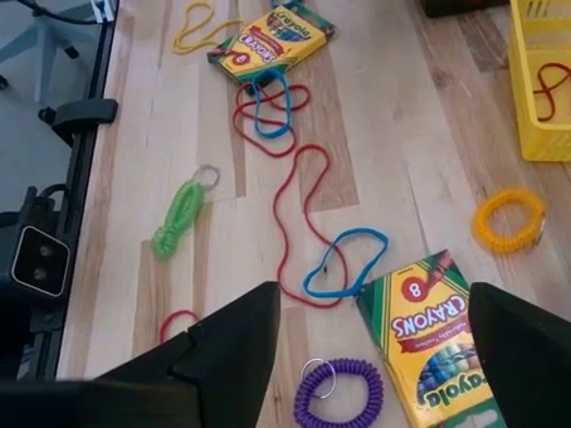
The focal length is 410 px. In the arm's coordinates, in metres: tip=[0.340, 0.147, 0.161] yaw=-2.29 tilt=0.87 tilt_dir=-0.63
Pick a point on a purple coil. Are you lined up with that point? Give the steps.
Purple coil: at (338, 397)
Where the gripper would land if lowered straight down: (382, 386)
Gap right in the image ≈ -0.029 m
Gap up in the image ≈ -0.005 m
Image right, in the arm's axes = (cos(yaw), sin(yaw)) = (cos(-2.29), sin(-2.29)) = (-0.659, -0.752)
Image up, in the arm's axes = (-sin(yaw), cos(yaw)) = (0.752, -0.659)
Move = gap right · image right + gap up · image up = -0.029 · (-0.659, -0.752) + (-0.005) · (0.752, -0.659) = (0.015, 0.025) m
New position = tip + move = (0.340, 0.147) + (0.015, 0.025) = (0.355, 0.172) m
Length of the move = √(0.015² + 0.025²) = 0.029 m
Lined up (within 0.02 m)? 0.029 ≥ 0.02, so no
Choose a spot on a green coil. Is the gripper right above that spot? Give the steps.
Green coil: at (179, 218)
Where the gripper would land if lowered straight down: (382, 386)
Gap right in the image ≈ -0.157 m
Gap up in the image ≈ 0.129 m
Image right, in the arm's axes = (cos(yaw), sin(yaw)) = (cos(-2.29), sin(-2.29)) = (-0.659, -0.752)
Image up, in the arm's axes = (-sin(yaw), cos(yaw)) = (0.752, -0.659)
Move = gap right · image right + gap up · image up = -0.157 · (-0.659, -0.752) + 0.129 · (0.752, -0.659) = (0.200, 0.033) m
New position = tip + move = (0.340, 0.147) + (0.200, 0.033) = (0.540, 0.180) m
Length of the move = √(0.200² + 0.033²) = 0.203 m
Lined up (within 0.02 m)? 0.203 ≥ 0.02, so no
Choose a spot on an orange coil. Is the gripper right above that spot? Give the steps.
Orange coil: at (511, 219)
Where the gripper would land if lowered straight down: (382, 386)
Gap right in the image ≈ 0.101 m
Gap up in the image ≈ 0.117 m
Image right, in the arm's axes = (cos(yaw), sin(yaw)) = (cos(-2.29), sin(-2.29)) = (-0.659, -0.752)
Image up, in the arm's axes = (-sin(yaw), cos(yaw)) = (0.752, -0.659)
Move = gap right · image right + gap up · image up = 0.101 · (-0.659, -0.752) + 0.117 · (0.752, -0.659) = (0.021, -0.153) m
New position = tip + move = (0.340, 0.147) + (0.021, -0.153) = (0.361, -0.006) m
Length of the move = √(0.021² + (-0.153)²) = 0.154 m
Lined up (within 0.02 m)? 0.154 ≥ 0.02, so no
